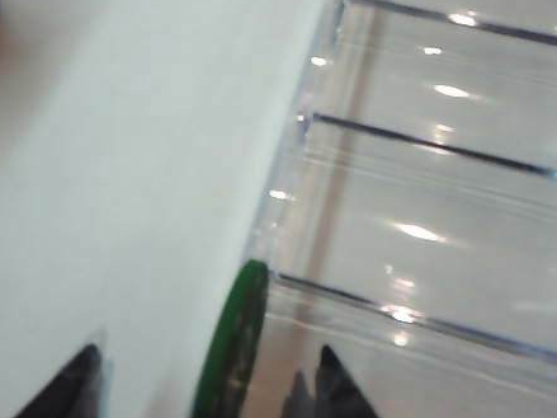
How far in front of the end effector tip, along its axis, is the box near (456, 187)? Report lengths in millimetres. approx. 56 mm
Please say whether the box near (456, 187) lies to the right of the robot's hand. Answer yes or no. yes
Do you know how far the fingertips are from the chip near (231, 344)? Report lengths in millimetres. approx. 9 mm
